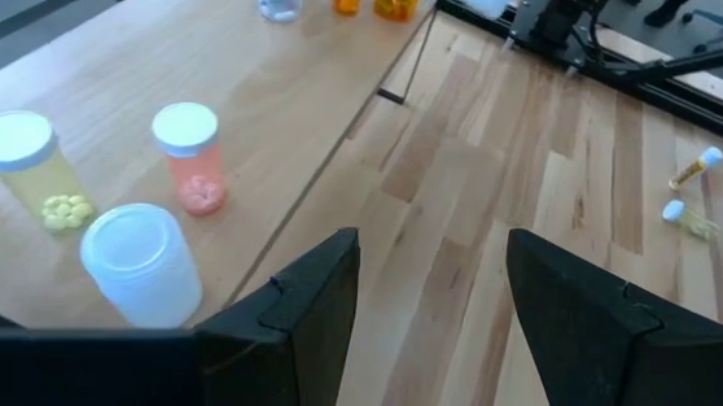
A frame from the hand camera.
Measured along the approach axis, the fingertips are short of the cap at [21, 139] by 5.8 cm.
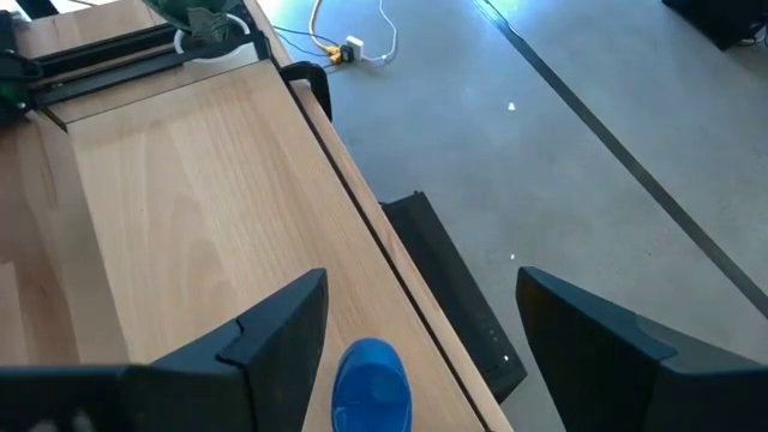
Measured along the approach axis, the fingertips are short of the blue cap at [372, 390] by 5.2 cm.
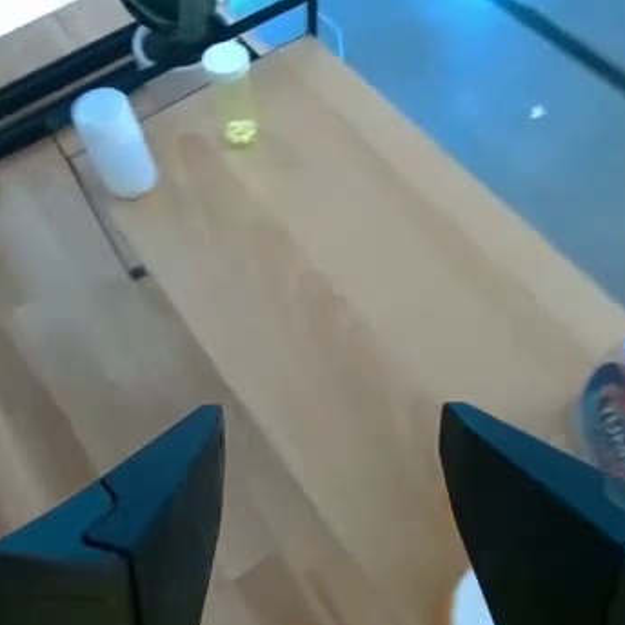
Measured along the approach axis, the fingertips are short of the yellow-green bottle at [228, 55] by 26.7 cm.
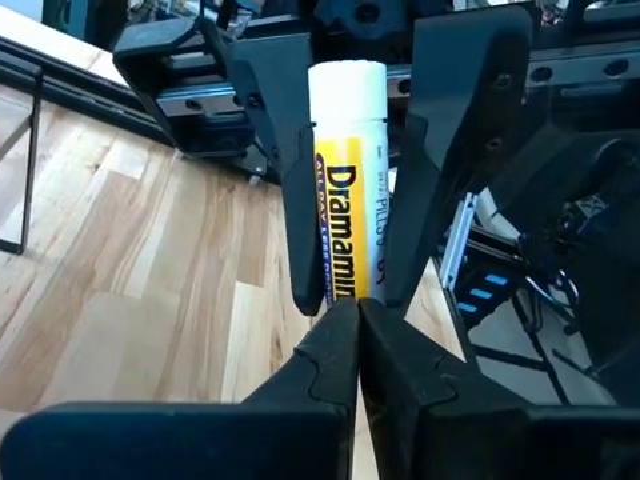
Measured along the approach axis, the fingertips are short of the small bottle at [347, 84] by 2.1 cm.
